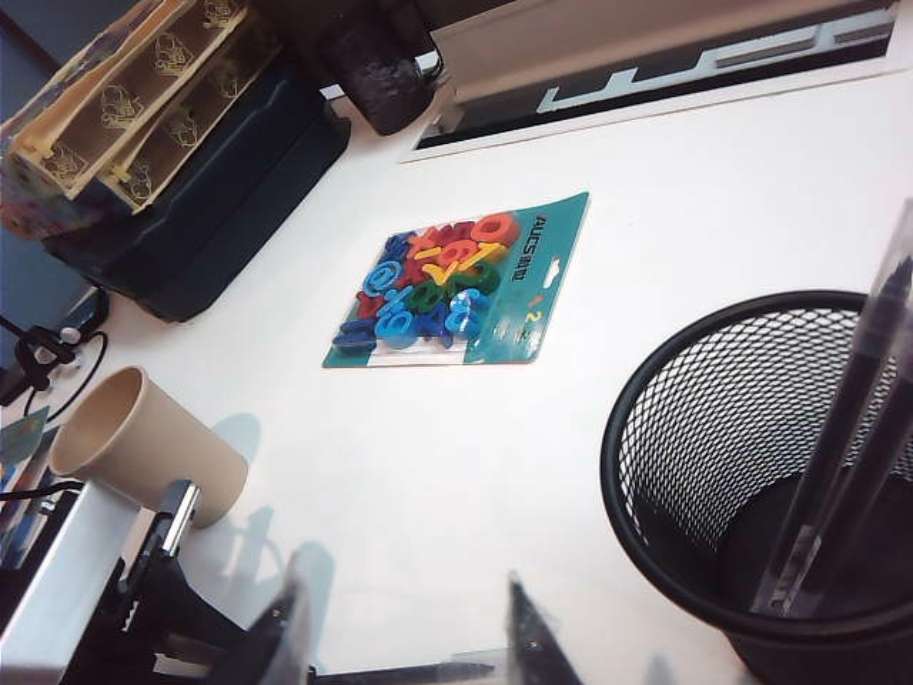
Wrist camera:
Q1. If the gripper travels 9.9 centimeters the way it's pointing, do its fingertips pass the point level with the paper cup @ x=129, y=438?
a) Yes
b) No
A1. b

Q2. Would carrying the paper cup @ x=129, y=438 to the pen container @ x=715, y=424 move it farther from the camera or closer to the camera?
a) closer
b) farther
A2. a

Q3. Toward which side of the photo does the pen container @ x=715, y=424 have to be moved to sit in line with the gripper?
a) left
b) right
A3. a

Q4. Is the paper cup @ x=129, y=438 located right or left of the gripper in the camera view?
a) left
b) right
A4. a

